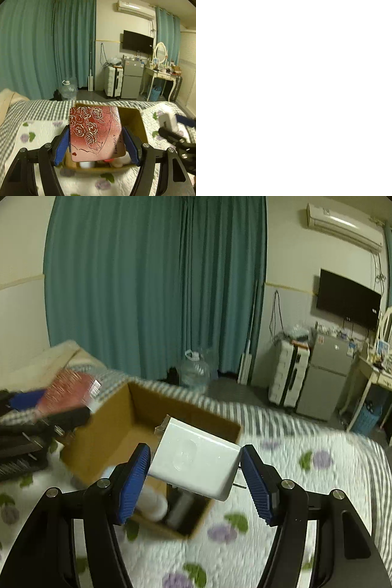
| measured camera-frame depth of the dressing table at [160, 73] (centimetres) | 149.7 |
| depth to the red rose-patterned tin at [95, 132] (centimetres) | 10.4 |
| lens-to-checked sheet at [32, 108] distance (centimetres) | 39.4 |
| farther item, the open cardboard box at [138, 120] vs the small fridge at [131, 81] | small fridge |
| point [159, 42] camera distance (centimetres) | 151.8 |
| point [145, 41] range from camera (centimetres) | 156.5 |
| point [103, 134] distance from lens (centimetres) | 10.4 |
